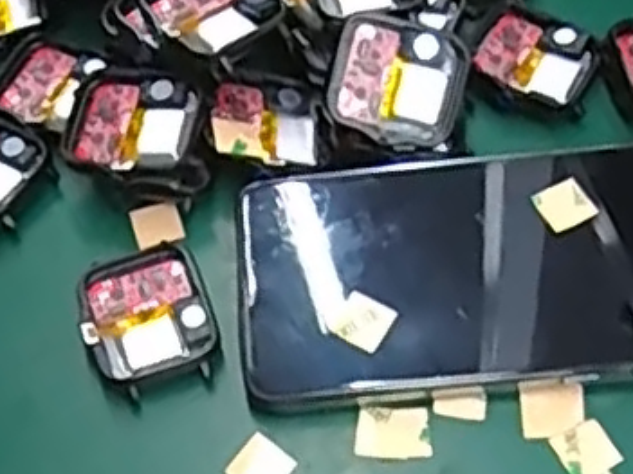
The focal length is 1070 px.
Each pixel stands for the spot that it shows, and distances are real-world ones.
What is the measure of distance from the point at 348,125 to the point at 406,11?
41 mm

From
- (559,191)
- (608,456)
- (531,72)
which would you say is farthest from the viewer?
(531,72)

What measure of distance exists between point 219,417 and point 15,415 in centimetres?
6.1

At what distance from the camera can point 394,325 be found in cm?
31.7

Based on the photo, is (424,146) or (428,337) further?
(424,146)

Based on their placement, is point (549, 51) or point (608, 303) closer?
point (608, 303)

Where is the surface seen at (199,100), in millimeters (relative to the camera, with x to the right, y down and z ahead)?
(-37, -44, 347)

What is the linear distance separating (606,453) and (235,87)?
168 mm

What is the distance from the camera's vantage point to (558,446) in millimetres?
305

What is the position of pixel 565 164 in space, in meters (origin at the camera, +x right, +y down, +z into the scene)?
(0.079, -0.023, 0.342)

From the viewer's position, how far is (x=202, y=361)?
31.7 centimetres

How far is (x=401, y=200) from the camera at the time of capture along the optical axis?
1.119 feet

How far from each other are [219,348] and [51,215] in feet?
0.270

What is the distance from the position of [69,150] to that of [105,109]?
1.8cm

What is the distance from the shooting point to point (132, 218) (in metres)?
0.355

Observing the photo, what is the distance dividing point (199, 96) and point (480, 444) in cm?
14.0

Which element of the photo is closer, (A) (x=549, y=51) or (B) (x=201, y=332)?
(B) (x=201, y=332)

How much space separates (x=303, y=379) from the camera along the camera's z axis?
31.3 cm

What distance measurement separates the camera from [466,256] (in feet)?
1.068

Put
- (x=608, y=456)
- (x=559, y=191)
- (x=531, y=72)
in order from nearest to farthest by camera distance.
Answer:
(x=608, y=456), (x=559, y=191), (x=531, y=72)

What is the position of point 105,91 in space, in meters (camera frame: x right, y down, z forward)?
(-0.068, -0.047, 0.353)

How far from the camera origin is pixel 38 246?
1.159 feet

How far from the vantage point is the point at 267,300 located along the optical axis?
32.7 cm
